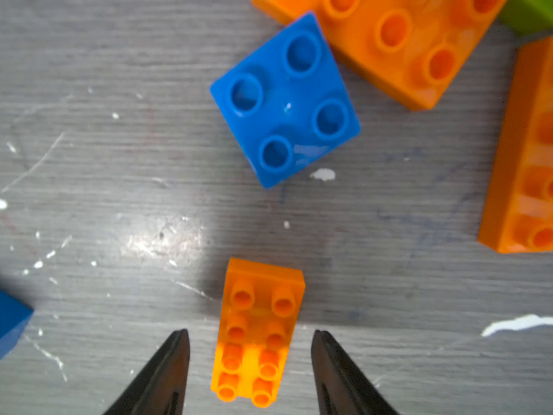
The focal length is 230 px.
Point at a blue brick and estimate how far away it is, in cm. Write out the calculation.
Location: (282, 100)
Opposite edges: (232, 132), (338, 72)
Span in pixels = √((338 − 232)² + (132 − 72)²) = 122 px
True span ≈ 3.1 cm
Depth = focal length × true span / span in pixels = 230 × 3.1 / 122 = 5.8 cm
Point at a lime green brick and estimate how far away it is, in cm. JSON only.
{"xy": [531, 16], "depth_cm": 6.4}
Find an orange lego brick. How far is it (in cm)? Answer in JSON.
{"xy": [263, 290], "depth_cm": 8.5}
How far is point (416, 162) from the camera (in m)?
0.082
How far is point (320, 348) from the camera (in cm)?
8.3
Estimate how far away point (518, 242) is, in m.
0.078
